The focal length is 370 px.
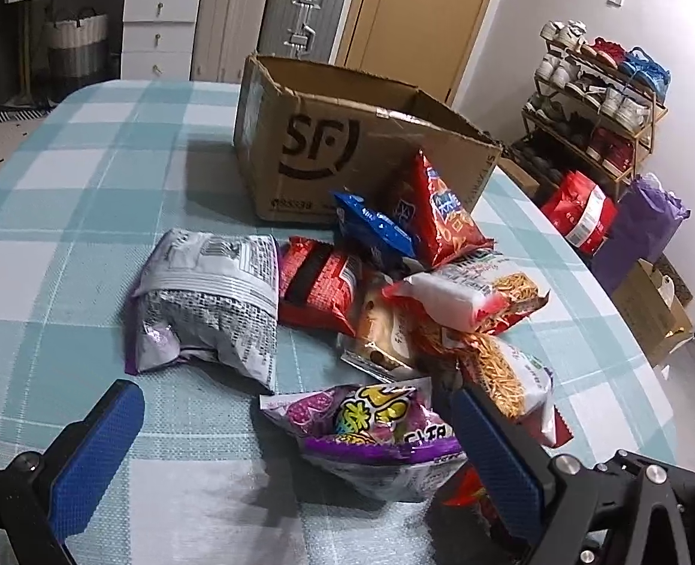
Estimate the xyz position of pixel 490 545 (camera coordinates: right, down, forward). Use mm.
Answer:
(85, 143, 154)

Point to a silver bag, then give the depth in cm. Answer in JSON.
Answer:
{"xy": [211, 304], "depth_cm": 16.3}

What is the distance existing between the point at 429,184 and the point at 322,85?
0.630ft

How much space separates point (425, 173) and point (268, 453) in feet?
0.68

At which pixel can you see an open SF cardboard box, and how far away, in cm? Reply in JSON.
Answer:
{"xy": [355, 154], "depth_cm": 25.6}

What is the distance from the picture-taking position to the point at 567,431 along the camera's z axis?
0.17m

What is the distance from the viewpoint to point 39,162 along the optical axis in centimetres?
25.7

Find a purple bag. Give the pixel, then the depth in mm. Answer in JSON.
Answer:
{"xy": [367, 435], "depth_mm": 131}

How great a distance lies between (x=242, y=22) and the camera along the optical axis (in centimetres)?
131.6

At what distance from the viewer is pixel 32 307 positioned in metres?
0.16

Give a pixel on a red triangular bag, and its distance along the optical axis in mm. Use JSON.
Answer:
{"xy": [445, 214], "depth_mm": 247}

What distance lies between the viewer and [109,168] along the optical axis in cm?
28.0

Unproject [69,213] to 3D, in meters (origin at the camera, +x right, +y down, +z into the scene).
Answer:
(-0.216, -0.055, 0.226)

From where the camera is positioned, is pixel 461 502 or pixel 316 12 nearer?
pixel 461 502

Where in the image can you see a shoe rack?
(601, 94)

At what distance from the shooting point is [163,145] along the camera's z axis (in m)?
0.33

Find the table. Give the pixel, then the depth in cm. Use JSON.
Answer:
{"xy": [79, 190], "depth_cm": 24.8}

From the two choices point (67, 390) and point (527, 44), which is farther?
point (527, 44)

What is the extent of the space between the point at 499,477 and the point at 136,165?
358 mm

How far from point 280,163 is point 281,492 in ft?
0.68

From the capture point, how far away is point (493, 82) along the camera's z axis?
2160 mm

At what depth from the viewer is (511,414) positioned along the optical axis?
15.8 cm

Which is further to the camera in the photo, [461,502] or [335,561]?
[461,502]
